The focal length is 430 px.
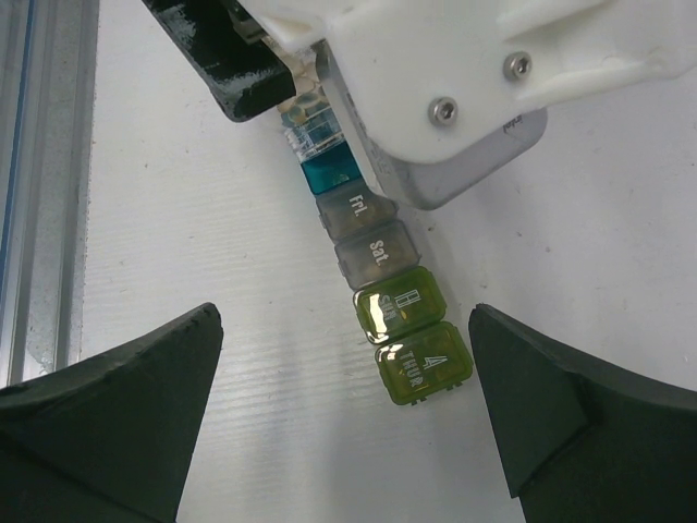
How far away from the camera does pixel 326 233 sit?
0.804 ft

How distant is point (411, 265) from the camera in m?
0.210

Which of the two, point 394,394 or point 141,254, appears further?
point 141,254

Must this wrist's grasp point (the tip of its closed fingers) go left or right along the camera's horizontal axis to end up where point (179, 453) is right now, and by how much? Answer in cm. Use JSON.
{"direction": "left", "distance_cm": 4.5}

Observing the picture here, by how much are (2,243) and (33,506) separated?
28.3 cm

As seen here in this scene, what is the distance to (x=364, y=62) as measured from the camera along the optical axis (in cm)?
7.7

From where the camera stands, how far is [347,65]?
77 millimetres

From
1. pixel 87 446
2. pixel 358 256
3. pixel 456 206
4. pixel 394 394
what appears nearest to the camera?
pixel 87 446

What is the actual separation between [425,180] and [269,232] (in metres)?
0.170

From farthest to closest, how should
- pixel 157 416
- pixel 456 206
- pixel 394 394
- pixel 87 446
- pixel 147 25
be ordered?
1. pixel 147 25
2. pixel 456 206
3. pixel 394 394
4. pixel 157 416
5. pixel 87 446

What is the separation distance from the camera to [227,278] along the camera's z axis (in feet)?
0.808

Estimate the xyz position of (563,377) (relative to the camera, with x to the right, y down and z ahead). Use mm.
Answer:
(44, 23, 86)

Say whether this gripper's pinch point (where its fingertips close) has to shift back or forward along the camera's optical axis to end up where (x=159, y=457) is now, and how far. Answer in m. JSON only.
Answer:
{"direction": "back", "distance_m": 0.047}

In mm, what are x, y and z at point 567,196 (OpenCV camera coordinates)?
(120, -37, 232)

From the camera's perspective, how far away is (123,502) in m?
0.087

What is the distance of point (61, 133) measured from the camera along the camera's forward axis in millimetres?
297

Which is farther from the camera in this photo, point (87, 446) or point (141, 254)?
point (141, 254)

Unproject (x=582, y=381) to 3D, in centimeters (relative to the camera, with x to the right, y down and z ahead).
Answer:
(4.5, 2.3, 8.2)

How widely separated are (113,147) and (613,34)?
29.4 centimetres

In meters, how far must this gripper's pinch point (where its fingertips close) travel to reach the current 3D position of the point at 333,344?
0.082

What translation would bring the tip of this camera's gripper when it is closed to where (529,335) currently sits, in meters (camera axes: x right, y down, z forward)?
(0.049, 0.001, -0.038)

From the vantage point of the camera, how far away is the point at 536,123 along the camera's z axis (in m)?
0.093

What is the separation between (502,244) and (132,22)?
0.310 meters

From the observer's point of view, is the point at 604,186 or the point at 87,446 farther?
the point at 604,186

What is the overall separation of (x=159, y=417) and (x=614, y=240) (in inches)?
8.92

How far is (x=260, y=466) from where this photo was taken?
0.215 meters

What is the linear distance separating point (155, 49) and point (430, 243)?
24.4 centimetres
